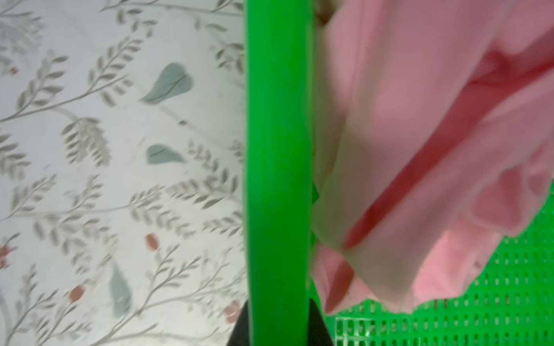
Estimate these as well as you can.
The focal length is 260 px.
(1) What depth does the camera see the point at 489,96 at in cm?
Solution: 8.8
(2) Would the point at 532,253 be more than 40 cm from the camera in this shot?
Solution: No.
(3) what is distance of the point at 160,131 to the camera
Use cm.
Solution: 15.6
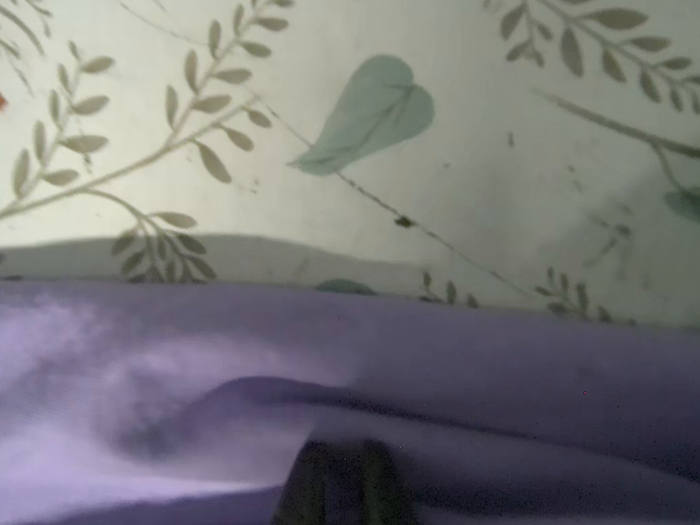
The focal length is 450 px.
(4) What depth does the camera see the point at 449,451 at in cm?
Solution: 10.0
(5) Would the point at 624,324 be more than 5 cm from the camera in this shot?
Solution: Yes.
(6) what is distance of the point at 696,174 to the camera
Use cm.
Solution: 9.1
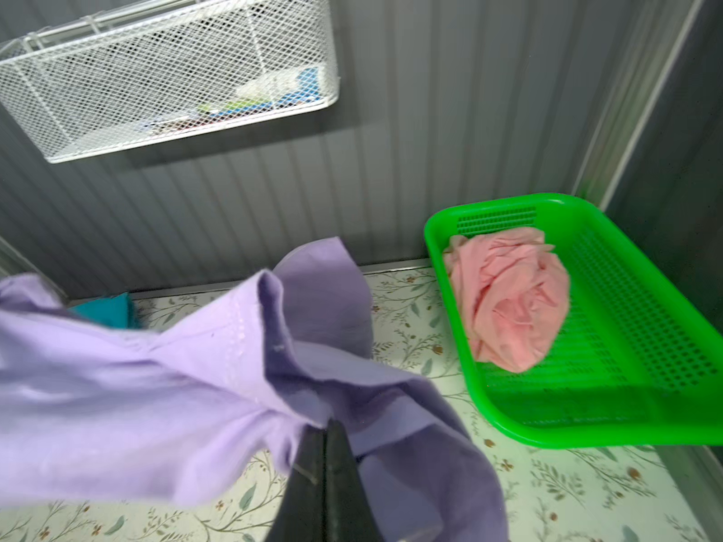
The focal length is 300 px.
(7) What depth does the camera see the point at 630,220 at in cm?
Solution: 50.5
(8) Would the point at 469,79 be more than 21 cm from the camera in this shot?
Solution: Yes.
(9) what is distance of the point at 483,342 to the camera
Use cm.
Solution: 45.9
